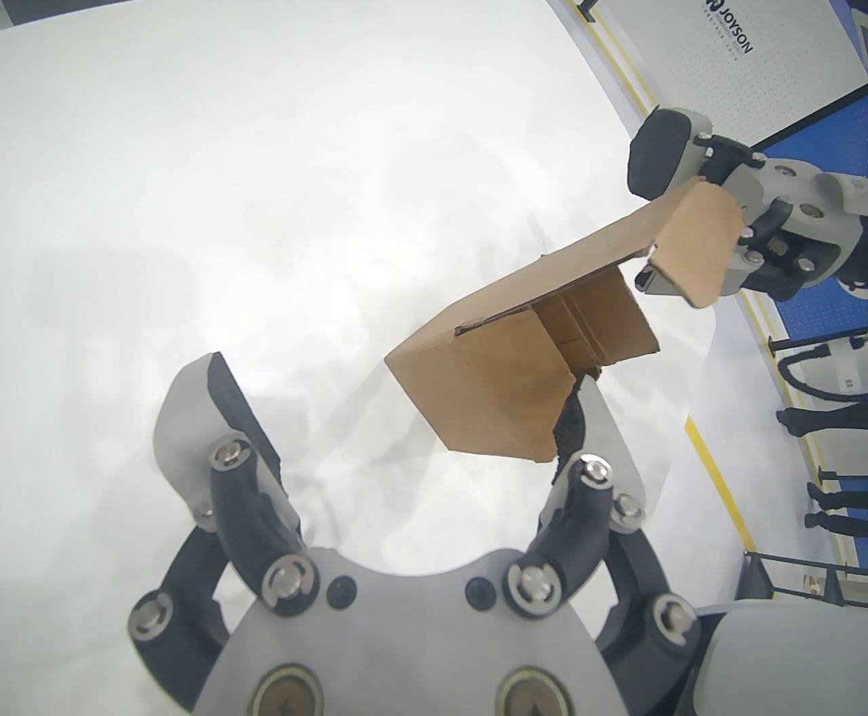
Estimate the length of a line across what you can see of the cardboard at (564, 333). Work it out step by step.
Actual size ~ 17.9 cm
Edges: (435, 431), (737, 204)
Size in pixels = sqrt((737 - 435)**2 + (431 - 204)**2) = 378 px
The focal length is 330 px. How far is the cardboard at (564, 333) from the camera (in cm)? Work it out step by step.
Distance = focal length * actual size / size in pixels = 330 * 17.9 / 378 = 15.6 cm
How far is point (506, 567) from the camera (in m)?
0.060
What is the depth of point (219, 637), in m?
0.065
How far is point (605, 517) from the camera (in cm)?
7.2
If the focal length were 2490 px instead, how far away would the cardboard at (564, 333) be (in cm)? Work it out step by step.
Distance = focal length * actual size / size in pixels = 2490 * 17.9 / 378 = 117.9 cm
